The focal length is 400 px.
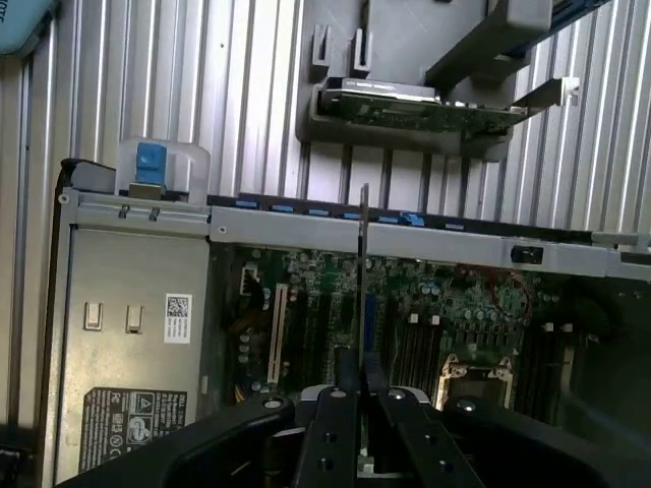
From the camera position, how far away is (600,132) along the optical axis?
412mm

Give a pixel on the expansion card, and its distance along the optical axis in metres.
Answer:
[428, 112], 0.314 metres

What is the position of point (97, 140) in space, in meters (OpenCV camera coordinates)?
(-0.196, -0.093, 0.342)

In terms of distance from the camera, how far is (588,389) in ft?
1.240

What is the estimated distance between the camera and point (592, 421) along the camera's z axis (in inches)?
14.53

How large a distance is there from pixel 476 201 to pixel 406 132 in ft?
0.331

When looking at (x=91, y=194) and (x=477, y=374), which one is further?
(x=477, y=374)

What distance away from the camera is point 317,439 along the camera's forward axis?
0.278ft

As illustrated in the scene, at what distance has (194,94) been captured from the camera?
351mm

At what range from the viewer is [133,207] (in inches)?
7.77

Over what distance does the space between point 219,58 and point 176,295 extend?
9.59 inches

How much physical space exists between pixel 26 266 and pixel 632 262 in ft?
1.511

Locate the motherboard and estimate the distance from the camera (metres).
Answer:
[468,305], 0.386 metres

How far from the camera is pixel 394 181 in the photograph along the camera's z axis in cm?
38.4

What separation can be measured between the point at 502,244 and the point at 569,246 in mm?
42

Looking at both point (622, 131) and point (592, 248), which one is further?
point (622, 131)

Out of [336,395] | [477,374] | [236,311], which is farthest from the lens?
[477,374]

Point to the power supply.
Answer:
[131,336]

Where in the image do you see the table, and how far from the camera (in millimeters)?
(204, 81), 352 millimeters

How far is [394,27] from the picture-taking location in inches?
14.36

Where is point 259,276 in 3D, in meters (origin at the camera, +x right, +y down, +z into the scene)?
(-0.057, 0.024, 0.357)

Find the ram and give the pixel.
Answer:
(363, 295)
